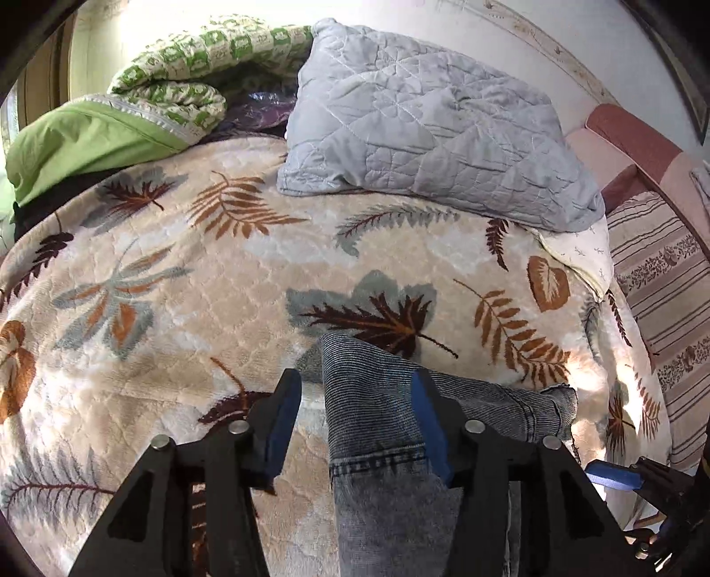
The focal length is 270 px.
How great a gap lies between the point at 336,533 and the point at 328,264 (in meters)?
0.236

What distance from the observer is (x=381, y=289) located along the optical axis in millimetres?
267

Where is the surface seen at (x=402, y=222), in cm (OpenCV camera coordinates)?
(6.5, -11.1, 35.1)

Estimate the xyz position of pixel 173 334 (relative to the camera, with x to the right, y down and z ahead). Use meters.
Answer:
(-0.143, 0.023, 0.181)

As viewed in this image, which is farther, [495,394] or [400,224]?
[400,224]

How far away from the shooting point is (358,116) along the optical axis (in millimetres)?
306

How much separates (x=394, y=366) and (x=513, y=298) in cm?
24.9

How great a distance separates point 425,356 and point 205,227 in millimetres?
263

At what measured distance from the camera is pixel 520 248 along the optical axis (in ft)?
1.310

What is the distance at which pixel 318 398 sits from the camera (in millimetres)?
179

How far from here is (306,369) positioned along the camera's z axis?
19.5 centimetres

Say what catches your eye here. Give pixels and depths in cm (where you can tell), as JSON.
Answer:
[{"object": "striped pink cover", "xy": [661, 284]}, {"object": "leaf-patterned blanket", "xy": [178, 275], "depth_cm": 21.6}, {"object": "grey quilted pillow", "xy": [426, 124], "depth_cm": 31.7}]

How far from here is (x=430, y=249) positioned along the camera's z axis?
0.331 m

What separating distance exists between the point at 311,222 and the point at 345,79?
246 mm

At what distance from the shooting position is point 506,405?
0.480 feet

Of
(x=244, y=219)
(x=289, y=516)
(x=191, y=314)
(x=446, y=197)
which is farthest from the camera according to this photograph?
(x=446, y=197)

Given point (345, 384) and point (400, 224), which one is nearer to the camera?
point (345, 384)

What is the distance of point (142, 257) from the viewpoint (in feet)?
0.722
